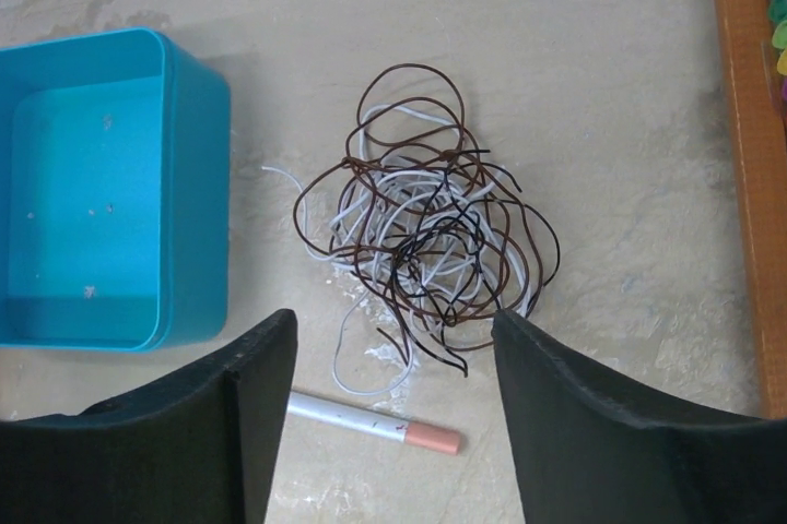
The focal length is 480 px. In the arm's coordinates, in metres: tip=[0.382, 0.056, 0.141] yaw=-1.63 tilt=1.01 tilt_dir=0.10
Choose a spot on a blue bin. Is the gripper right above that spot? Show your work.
Blue bin: pixel (79, 122)
Where the gripper would land: (447, 315)
Offset right in the image ≈ -0.269 m
Offset up in the image ≈ 0.138 m
Image right, in the arm's axes = (cos(yaw), sin(yaw)) = (cos(-1.63), sin(-1.63)) = (-0.059, -0.998)
Image up, in the arm's axes = (-sin(yaw), cos(yaw)) = (0.998, -0.059)
Move = offset right × image right + offset up × image up = -0.269 × (-0.059, -0.998) + 0.138 × (0.998, -0.059) = (0.154, 0.260) m
New position = tip + move = (0.382, 0.056) + (0.154, 0.260) = (0.536, 0.316) m
Length of the move = √(0.154² + 0.260²) = 0.302 m
Lined up (within 0.02 m)? 0.302 ≥ 0.02, so no
